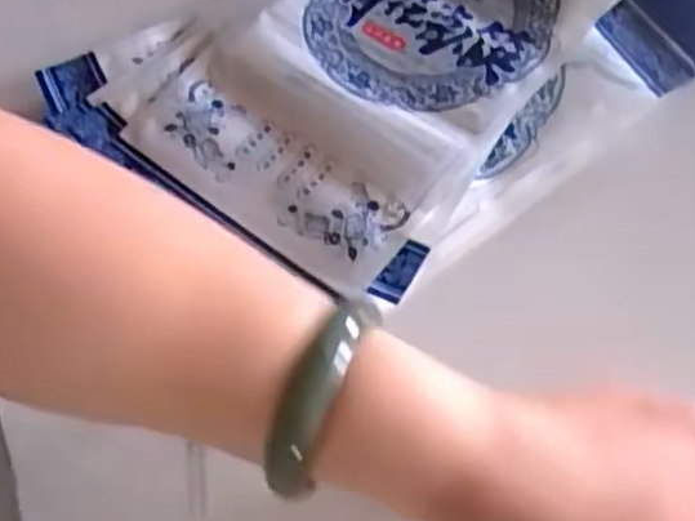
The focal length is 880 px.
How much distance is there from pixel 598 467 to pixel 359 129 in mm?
201

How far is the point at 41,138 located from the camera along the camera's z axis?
0.307 meters

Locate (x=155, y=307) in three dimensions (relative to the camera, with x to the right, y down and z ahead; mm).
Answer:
(-60, 15, 290)

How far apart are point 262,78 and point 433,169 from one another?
0.100 m

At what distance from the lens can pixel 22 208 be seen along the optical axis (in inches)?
11.60

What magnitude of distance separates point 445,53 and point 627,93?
0.089 m

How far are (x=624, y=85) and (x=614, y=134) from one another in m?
0.025

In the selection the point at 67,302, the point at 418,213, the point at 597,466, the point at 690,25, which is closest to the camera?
the point at 597,466

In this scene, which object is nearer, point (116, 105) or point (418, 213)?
point (418, 213)

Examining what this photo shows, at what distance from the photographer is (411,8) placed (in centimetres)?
43.6

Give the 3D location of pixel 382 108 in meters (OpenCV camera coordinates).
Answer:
(0.017, -0.071, 0.407)

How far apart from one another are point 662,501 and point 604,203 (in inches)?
6.81

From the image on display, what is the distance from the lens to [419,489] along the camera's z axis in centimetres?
26.8

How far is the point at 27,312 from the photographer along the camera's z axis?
0.289m

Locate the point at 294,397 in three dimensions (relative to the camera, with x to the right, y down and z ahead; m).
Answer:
(-0.015, 0.042, 0.274)

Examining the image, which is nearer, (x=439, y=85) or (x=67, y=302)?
(x=67, y=302)

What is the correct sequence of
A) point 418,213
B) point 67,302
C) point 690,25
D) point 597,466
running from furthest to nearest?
point 690,25 → point 418,213 → point 67,302 → point 597,466

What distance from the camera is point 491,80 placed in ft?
1.328

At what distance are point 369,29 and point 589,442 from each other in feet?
0.817

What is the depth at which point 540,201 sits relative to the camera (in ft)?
1.309

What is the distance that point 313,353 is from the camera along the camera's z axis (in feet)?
0.914

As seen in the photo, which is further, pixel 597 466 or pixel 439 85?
pixel 439 85

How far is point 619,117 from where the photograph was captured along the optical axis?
39.9 centimetres
